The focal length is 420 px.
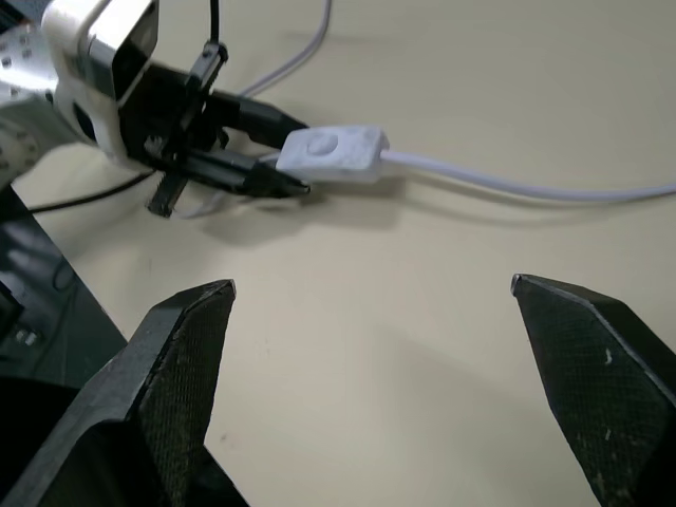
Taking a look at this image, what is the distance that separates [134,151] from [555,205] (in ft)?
0.701

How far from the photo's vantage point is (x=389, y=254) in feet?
0.692

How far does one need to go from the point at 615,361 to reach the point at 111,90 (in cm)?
20.0

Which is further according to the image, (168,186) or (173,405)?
(168,186)

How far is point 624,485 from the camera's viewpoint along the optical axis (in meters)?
0.064

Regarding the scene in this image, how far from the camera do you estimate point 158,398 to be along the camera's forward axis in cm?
6.2

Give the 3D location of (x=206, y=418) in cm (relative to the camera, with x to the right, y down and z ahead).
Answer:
(-2.5, 3.3, 8.3)

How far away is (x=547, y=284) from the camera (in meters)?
0.090

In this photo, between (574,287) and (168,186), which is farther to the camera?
(168,186)

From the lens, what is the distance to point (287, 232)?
9.54 inches

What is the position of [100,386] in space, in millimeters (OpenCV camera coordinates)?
(-34, 19, 60)

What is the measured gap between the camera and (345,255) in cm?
22.1

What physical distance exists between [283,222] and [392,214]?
0.066 metres

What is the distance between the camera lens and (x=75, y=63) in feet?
0.558

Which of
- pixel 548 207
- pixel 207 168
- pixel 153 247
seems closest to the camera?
pixel 548 207

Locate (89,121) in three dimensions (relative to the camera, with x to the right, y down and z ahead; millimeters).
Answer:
(-128, -69, 217)

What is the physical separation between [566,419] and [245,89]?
299 millimetres

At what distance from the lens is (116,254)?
0.971 feet

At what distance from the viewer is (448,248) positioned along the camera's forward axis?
0.648ft

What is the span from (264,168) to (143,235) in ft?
0.417

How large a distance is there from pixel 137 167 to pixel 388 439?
0.661 feet

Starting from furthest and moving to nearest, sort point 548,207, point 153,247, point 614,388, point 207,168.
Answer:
1. point 153,247
2. point 207,168
3. point 548,207
4. point 614,388

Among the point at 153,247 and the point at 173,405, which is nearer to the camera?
the point at 173,405
